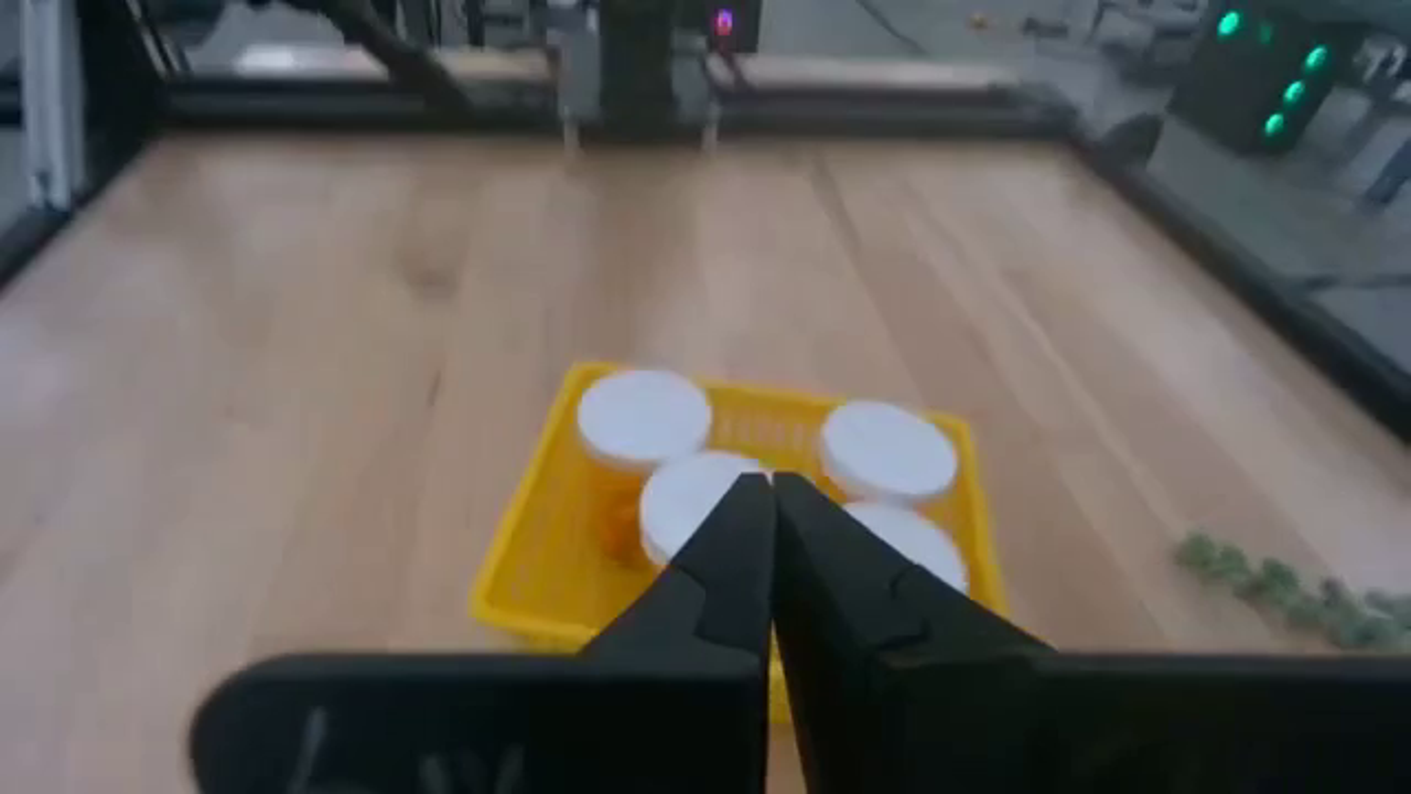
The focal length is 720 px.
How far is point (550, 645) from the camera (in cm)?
20.5
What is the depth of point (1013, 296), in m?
0.44
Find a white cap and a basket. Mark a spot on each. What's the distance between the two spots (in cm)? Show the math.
White cap: pixel (644, 409), depth ≈ 24.6 cm
Basket: pixel (552, 594), depth ≈ 23.3 cm
Difference in the image plane ≈ 6.6 cm
Depth difference = 24.6 - 23.3 = 1.3 cm
Distance = √(difference in the image plane² + depth difference²) = √(6.6² + 1.3²) = 6.7 cm
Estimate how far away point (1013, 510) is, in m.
0.32
